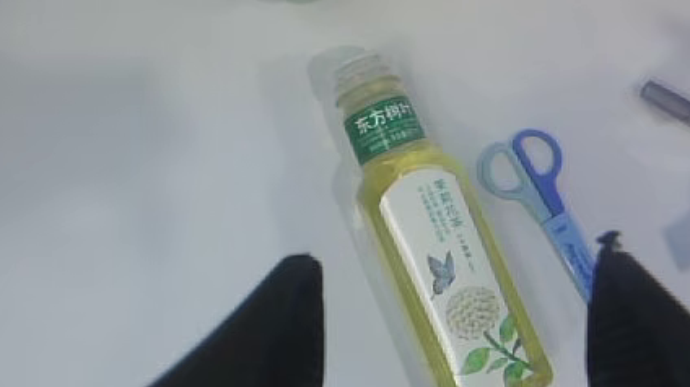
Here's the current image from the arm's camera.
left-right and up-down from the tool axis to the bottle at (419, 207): 17 mm to the left, 131 mm down
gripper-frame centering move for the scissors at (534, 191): 51 mm to the right, 154 mm down
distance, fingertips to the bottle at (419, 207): 301 mm
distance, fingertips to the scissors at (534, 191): 372 mm
